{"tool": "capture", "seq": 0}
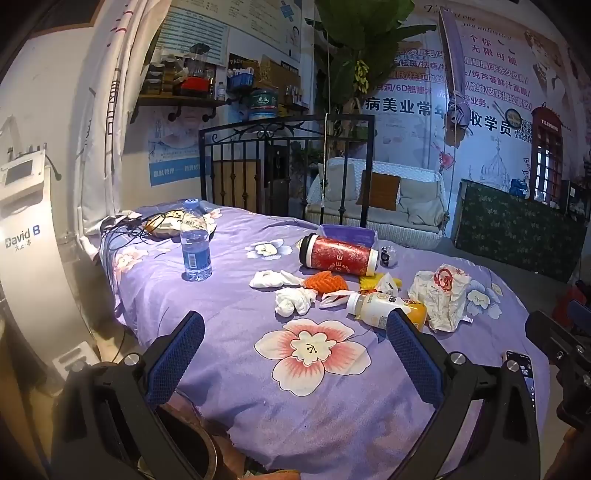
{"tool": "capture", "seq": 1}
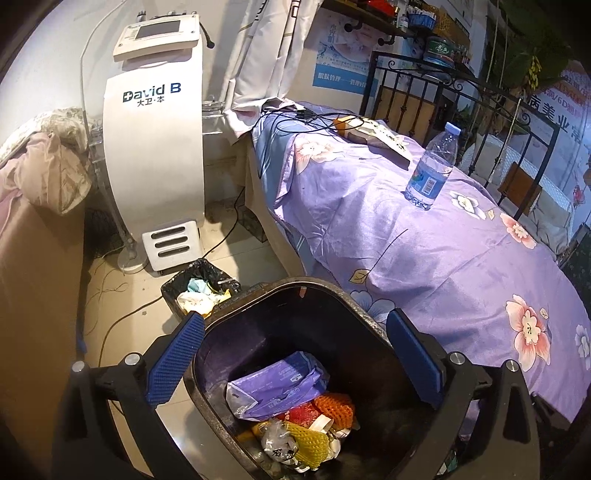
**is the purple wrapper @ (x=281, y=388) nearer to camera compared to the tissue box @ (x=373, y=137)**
yes

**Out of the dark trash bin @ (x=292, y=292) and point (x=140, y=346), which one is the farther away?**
point (x=140, y=346)

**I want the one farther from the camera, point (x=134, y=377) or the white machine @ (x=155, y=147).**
Looks like the white machine @ (x=155, y=147).

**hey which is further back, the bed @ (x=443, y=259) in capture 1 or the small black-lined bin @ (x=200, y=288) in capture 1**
The small black-lined bin, I'd say.

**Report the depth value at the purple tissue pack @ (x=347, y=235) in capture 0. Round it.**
58 cm.

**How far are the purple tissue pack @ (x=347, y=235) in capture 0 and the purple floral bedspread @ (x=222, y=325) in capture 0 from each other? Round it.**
38 cm or so.

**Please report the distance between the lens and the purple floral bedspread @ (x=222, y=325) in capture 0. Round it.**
Around 34 cm.

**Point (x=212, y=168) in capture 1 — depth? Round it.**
Depth: 121 cm.

